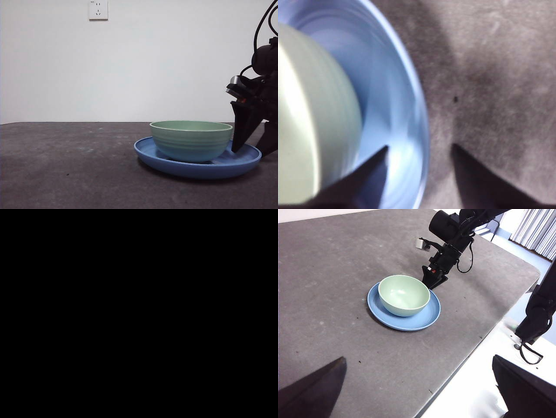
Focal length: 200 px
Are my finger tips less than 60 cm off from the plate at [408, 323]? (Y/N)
Y
